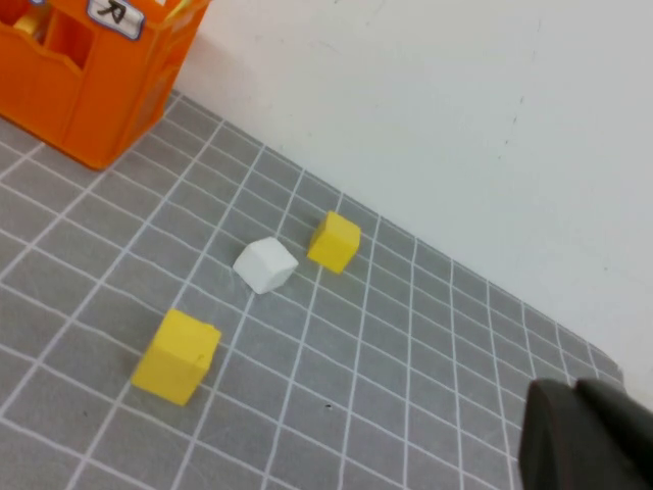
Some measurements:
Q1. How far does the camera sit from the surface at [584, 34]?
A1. 0.549 m

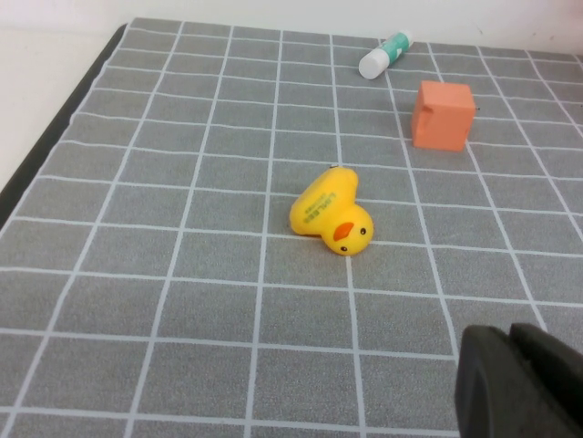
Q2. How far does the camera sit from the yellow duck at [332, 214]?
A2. 0.302 m

